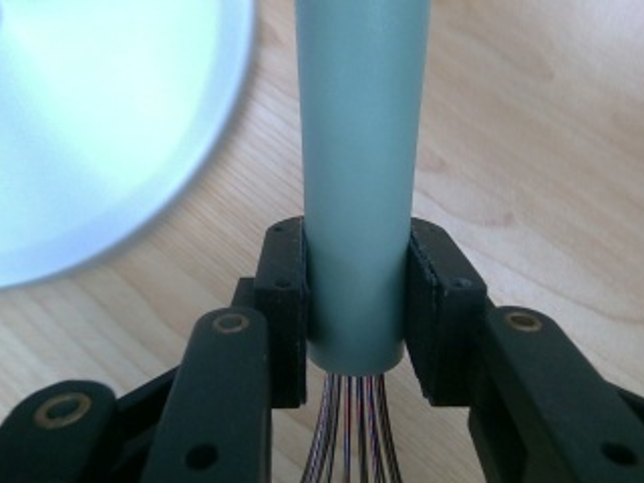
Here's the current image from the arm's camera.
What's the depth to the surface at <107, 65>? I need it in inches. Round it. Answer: It's roughly 6 in from the lens.
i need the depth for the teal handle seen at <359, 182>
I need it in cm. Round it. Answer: 8 cm or so.
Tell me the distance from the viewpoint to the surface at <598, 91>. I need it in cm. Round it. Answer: Estimated at 17 cm.
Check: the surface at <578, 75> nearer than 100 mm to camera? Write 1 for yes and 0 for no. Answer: 0
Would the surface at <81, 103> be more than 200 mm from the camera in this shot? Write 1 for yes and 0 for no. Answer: 0
